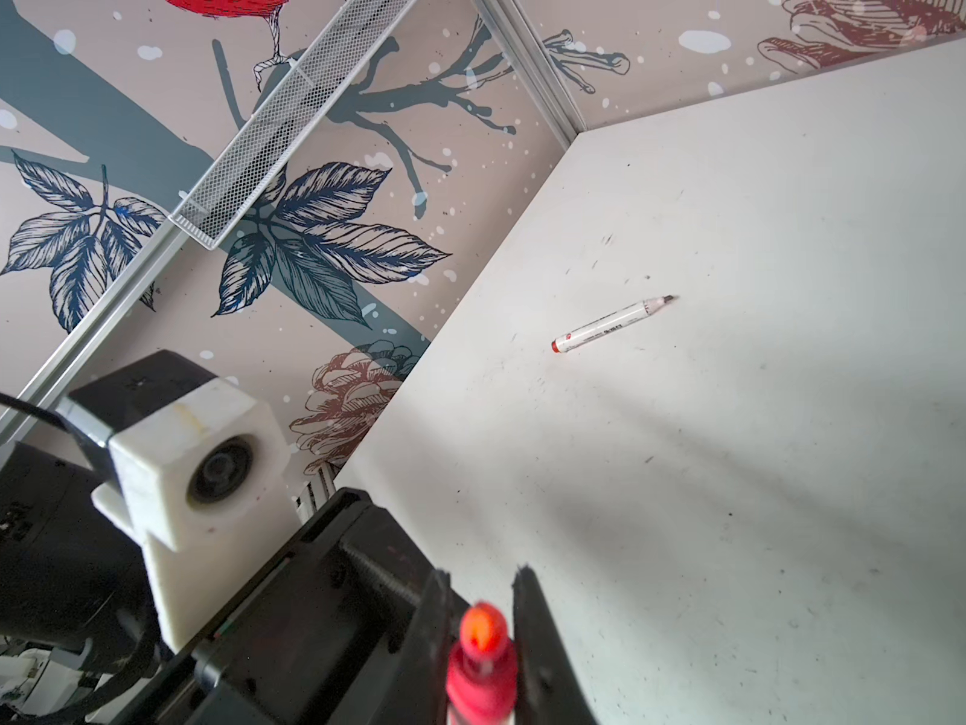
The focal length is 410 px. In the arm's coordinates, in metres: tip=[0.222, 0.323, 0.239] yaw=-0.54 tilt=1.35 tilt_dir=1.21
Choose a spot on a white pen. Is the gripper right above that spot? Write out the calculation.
White pen: at (599, 328)
Going straight down, the gripper lands at: (743, 720)
Error right in the image: about -0.003 m
Error up in the image: about 0.295 m
Image right, in the arm's axes = (cos(yaw), sin(yaw)) = (cos(-0.54), sin(-0.54)) = (0.858, -0.514)
Image up, in the arm's axes = (-sin(yaw), cos(yaw)) = (0.514, 0.858)
Move = error right * image right + error up * image up = -0.003 * (0.858, -0.514) + 0.295 * (0.514, 0.858) = (0.149, 0.255) m
Target = tip + move = (0.222, 0.323) + (0.149, 0.255) = (0.371, 0.578) m
Distance to move = sqrt(0.149^2 + 0.255^2) = 0.295 m
Lined up (within 0.02 m)? 0.295 >= 0.02, so no
